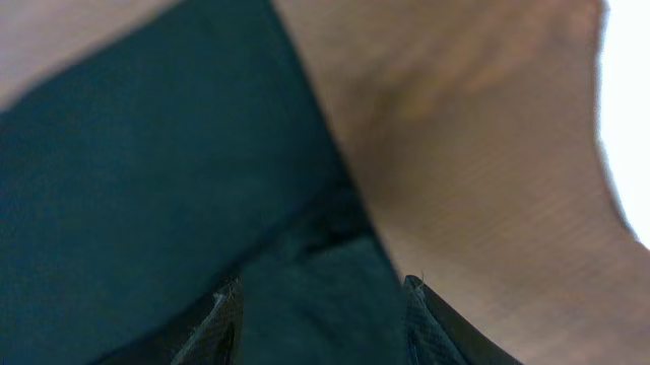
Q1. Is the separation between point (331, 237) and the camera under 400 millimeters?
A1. yes

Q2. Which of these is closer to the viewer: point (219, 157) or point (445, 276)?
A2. point (445, 276)

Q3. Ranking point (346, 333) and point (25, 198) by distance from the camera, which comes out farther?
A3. Point (25, 198) is the more distant one.

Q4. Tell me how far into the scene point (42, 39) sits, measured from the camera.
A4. Point (42, 39) sits about 273 millimeters away.

